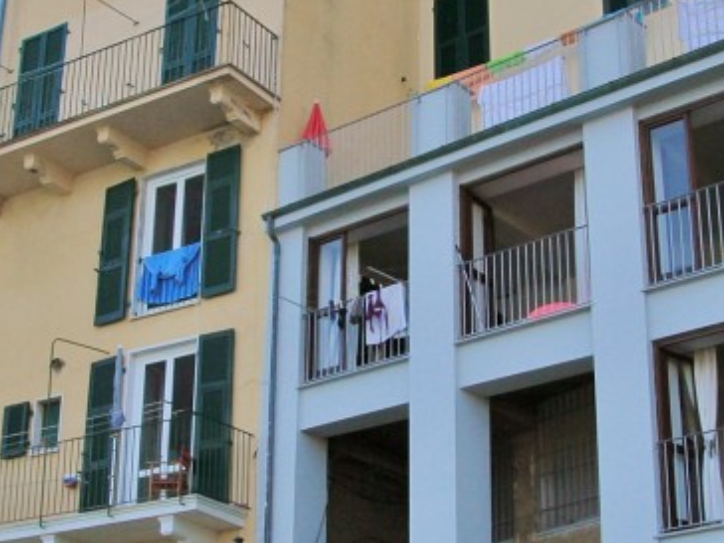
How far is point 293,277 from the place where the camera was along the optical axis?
784 inches

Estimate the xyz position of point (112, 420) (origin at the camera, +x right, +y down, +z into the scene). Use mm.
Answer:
(-3169, 1892, 20252)

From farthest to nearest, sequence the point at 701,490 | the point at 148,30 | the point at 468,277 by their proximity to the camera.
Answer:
the point at 148,30 > the point at 468,277 > the point at 701,490

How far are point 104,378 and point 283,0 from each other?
559 centimetres

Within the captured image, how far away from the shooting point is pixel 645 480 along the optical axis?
15585 mm

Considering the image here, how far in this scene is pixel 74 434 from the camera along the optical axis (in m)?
20.7

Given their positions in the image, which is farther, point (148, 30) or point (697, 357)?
point (148, 30)

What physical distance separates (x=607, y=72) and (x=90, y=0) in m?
9.17

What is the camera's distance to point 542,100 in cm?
1891

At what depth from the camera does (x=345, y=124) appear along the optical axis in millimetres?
21454

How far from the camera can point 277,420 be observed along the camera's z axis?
19099mm

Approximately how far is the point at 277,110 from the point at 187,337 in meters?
3.21

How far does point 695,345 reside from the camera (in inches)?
642

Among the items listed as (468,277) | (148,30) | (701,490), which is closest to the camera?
(701,490)

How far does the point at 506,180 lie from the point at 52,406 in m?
6.96

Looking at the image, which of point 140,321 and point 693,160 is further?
point 140,321

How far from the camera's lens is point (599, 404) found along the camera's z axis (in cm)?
1629

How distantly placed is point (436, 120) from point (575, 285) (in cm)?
285

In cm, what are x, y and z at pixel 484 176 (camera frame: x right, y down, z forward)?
(142, -111, 1866)

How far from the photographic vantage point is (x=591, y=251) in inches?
669

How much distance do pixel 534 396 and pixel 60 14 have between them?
992 cm

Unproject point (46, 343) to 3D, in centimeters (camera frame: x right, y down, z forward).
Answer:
(-431, 98, 2179)
